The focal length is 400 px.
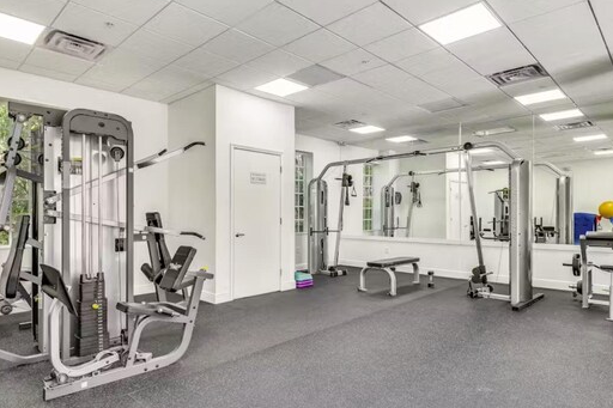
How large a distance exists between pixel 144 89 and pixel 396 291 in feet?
15.2

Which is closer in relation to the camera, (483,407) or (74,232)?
(483,407)

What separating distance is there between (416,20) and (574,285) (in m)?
4.67

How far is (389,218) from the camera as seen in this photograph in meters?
8.95

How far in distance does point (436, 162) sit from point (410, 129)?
1873 millimetres

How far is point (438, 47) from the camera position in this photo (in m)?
4.23

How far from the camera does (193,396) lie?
2496 millimetres

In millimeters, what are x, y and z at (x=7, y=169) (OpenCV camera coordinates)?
(-2314, -269, 2962)

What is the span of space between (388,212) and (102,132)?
6954 millimetres

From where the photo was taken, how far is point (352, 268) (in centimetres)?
859

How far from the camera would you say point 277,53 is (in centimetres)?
430

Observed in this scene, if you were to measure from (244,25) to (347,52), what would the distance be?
119 cm

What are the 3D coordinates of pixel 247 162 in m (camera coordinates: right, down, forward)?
(-0.84, -0.59, 5.59)

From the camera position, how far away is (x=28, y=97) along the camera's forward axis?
184 inches

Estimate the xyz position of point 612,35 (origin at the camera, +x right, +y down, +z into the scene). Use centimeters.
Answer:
(290, -160, 398)

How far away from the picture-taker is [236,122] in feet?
17.9

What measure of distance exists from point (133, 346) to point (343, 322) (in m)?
2.27

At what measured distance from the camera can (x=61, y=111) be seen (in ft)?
10.0

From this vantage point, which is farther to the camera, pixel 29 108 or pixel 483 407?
pixel 29 108

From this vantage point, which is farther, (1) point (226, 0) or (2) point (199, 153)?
(2) point (199, 153)

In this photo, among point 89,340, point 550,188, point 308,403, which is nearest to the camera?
point 308,403

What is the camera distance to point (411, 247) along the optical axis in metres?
7.98

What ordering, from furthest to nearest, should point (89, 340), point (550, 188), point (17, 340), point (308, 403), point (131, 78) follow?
point (550, 188) > point (131, 78) > point (17, 340) > point (89, 340) > point (308, 403)
